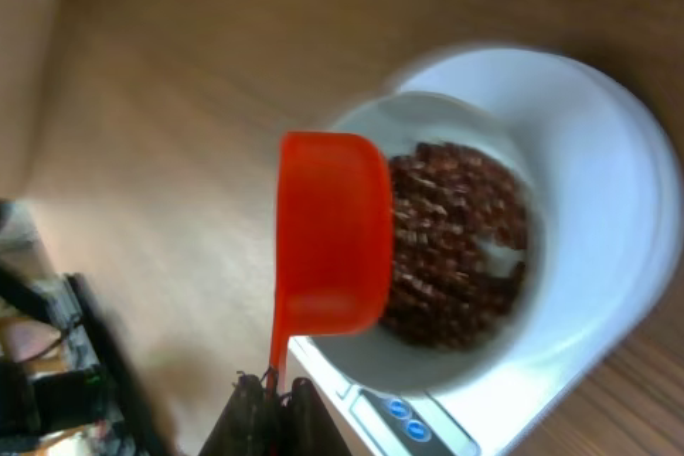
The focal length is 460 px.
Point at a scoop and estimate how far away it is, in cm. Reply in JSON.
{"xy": [333, 213], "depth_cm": 10.0}
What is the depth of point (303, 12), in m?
0.342
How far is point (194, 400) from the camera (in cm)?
43.2
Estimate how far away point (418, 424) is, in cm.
24.1
